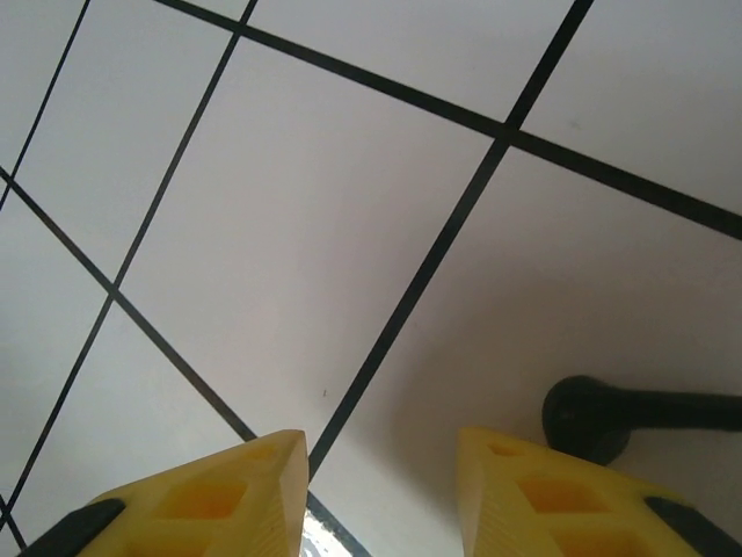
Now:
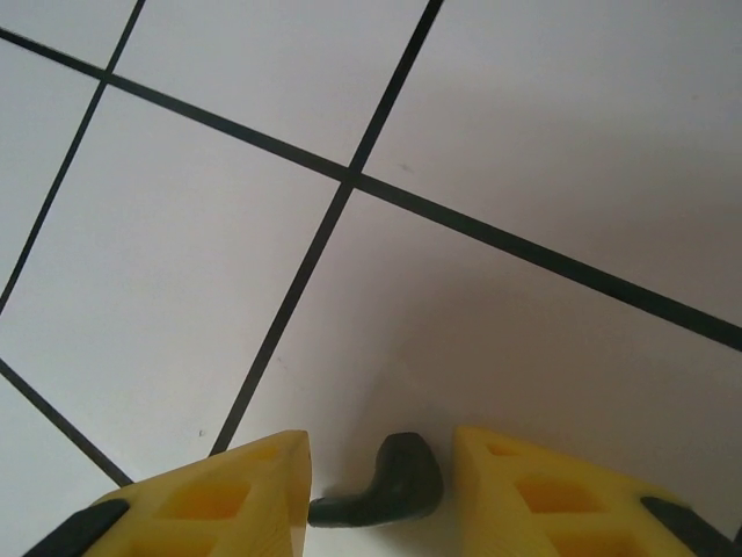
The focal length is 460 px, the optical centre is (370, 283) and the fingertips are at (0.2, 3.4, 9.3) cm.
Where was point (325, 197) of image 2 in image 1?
[474, 156]
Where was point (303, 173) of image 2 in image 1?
[449, 128]
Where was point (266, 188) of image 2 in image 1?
[406, 144]
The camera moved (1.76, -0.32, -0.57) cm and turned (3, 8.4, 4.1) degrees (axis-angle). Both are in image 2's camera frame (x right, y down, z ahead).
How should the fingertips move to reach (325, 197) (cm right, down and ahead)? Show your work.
Match in image 1: (474, 156)
Lens distortion: small
Corrected for the turn = (474, 156) rotated by (-3, -8.4, -4.1) degrees = (396, 179)
Disparity in x = 396 - 325 = 71 px
Pixels from centre = 396 - 370 = 26 px
Depth = (focal length × move right - pixels from centre × move ahead) / disparity = (460 × 1.76 - 26 × (-0.57)) / 71 = (809.6 - (-14.82)) / 71 = 824.42 / 71 = 11.6 cm
Right of the camera = (x - centre x) × depth / focal length = (325 - 370) × 11.6 / 460 = -1.1 cm
Down from the camera = (y - centre y) × depth / focal length = (197 - 283) × 11.6 / 460 = -2.2 cm
Offset = (right, down, depth) - fingertips = (-1.1, -2.2, 11.6) - (0.2, 3.4, 9.3) = (-1.3, -5.6, 2.3) cm
Between the fingers? no
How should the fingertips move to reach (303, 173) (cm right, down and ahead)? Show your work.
Match in image 1: (449, 128)
Lens distortion: small
Corrected for the turn = (449, 128) rotated by (-3, -8.4, -4.1) degrees = (370, 153)
Disparity in x = 370 - 303 = 67 px
Pixels from centre = 370 - 370 = 0 px
Depth = (focal length × move right - pixels from centre × move ahead) / disparity = (460 × 1.76 - 0 × (-0.57)) / 67 = (809.6 - 0) / 67 = 809.6 / 67 = 12.1 cm
Right of the camera = (x - centre x) × depth / focal length = (303 - 370) × 12.1 / 460 = -1.8 cm
Down from the camera = (y - centre y) × depth / focal length = (173 - 283) × 12.1 / 460 = -2.9 cm
Offset = (right, down, depth) - fingertips = (-1.8, -2.9, 12.1) - (0.2, 3.4, 9.3) = (-2.0, -6.3, 2.8) cm
Between the fingers? no
